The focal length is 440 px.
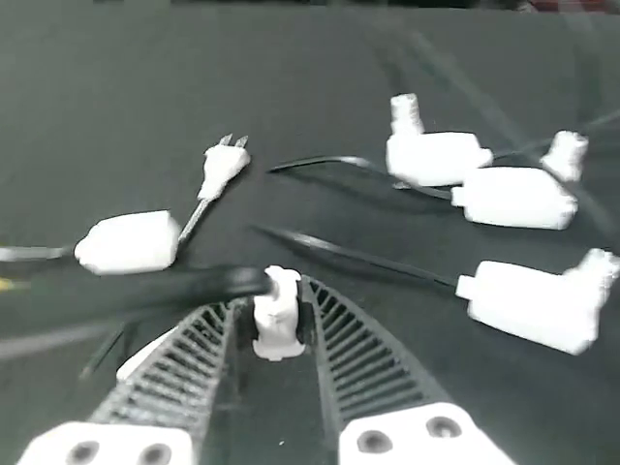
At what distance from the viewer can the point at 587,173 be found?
260mm

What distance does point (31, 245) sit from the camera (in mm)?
286

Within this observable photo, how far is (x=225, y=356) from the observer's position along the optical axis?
0.317 feet

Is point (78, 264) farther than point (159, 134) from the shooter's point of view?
No

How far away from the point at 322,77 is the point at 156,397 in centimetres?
30.0

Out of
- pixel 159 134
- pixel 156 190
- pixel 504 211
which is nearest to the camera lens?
pixel 504 211

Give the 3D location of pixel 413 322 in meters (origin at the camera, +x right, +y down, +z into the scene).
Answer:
(0.055, 0.049, 0.224)

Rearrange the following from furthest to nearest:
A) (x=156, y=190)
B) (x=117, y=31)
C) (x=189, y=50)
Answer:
1. (x=117, y=31)
2. (x=189, y=50)
3. (x=156, y=190)

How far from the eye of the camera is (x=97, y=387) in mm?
226

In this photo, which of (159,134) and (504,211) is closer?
(504,211)

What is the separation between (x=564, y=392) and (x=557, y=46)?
251 mm

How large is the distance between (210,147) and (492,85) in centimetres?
20.4

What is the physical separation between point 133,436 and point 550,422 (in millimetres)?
187

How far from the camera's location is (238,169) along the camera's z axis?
0.298 meters

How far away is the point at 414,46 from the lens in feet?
1.138

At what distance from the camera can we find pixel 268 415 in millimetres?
208

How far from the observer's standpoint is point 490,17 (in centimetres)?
35.3

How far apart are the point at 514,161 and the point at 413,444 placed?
0.239m

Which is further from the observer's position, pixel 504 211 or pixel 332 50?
pixel 332 50

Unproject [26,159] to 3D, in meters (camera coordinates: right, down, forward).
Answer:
(-0.210, -0.050, 0.334)

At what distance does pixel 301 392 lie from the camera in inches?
8.33

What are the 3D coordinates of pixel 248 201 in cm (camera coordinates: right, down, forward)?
(-3.6, -1.5, 28.2)

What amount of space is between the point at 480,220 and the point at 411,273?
2.04 inches
